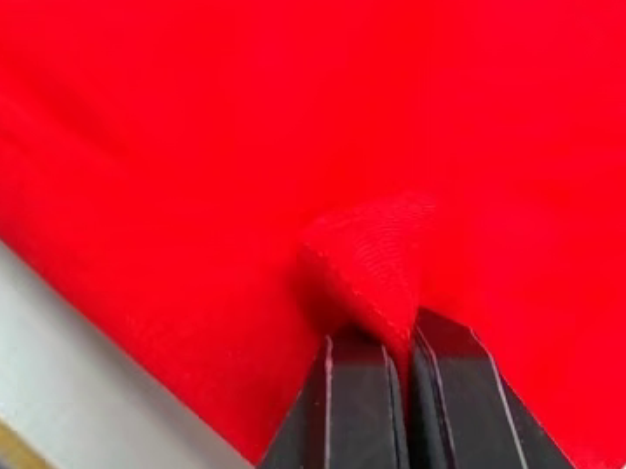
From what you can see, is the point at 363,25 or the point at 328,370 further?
the point at 363,25

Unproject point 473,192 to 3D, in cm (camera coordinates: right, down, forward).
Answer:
(2.6, -0.7, 10.8)

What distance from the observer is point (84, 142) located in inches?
4.72

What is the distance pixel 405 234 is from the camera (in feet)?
0.327

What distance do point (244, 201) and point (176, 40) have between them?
0.037 meters

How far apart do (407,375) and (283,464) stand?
0.060ft

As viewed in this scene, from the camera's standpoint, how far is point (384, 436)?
6.5 cm

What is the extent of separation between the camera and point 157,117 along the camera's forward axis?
0.394 ft

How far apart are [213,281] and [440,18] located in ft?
0.214

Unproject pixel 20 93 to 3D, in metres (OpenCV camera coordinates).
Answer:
(-0.052, -0.025, 0.126)

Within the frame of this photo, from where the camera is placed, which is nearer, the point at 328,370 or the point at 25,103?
the point at 328,370

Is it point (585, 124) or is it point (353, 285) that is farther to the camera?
point (585, 124)

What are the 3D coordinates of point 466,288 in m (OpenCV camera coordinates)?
(0.022, 0.008, 0.098)

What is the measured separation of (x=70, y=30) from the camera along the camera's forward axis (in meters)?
0.130

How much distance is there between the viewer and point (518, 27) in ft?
0.417

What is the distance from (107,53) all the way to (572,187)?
0.085 meters

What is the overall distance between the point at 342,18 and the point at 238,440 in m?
0.077

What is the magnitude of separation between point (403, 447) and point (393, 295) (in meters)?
0.024

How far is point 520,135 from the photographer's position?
0.116 m

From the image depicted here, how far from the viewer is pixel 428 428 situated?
67 mm

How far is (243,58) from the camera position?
4.87 inches
